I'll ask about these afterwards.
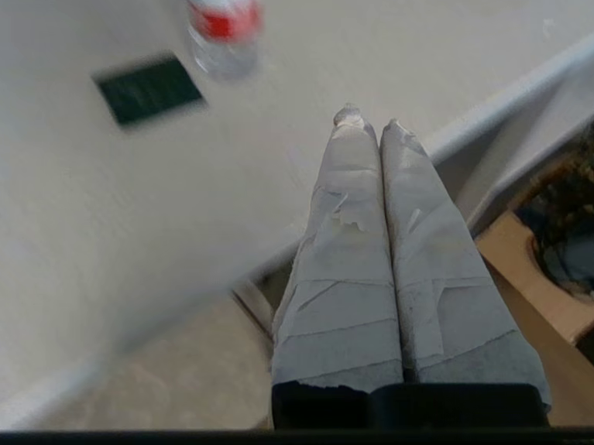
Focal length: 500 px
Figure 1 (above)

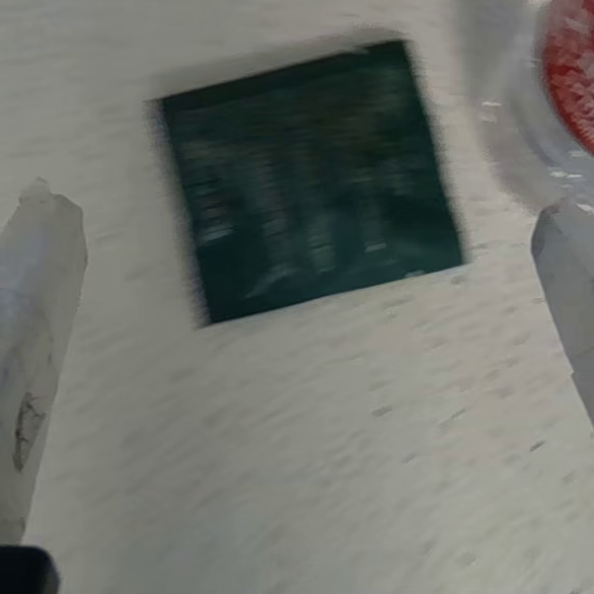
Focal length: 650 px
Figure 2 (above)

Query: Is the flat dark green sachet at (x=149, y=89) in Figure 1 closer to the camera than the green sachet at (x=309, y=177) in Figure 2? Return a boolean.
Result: False
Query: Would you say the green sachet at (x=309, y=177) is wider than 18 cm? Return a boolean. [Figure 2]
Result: False
